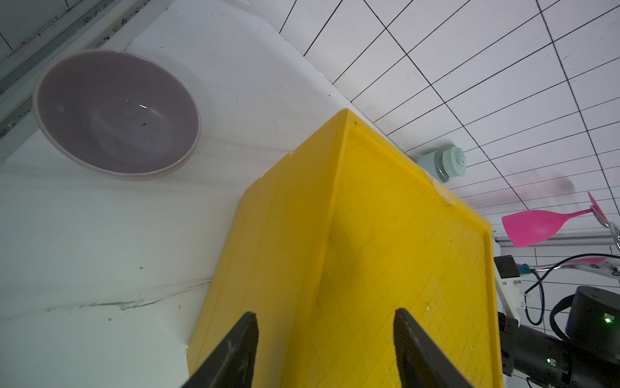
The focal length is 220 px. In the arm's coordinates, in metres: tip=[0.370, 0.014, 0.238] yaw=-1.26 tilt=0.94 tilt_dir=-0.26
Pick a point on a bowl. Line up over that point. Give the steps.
Bowl: pixel (117, 113)
Going straight down, the gripper lands at: (316, 316)
Error right in the image ≈ -0.118 m
Error up in the image ≈ 0.165 m
Image right, in the arm's axes = (cos(yaw), sin(yaw)) = (cos(-1.26), sin(-1.26)) = (0.306, -0.952)
Image up, in the arm's axes = (-sin(yaw), cos(yaw)) = (0.952, 0.306)
Move = error right * image right + error up * image up = -0.118 * (0.306, -0.952) + 0.165 * (0.952, 0.306) = (0.121, 0.163) m
New position = tip + move = (0.370, 0.014) + (0.121, 0.163) = (0.491, 0.177) m
Length of the move = sqrt(0.121^2 + 0.163^2) = 0.203 m
Lined up before the move (within 0.02 m)? 0.203 >= 0.02, so no
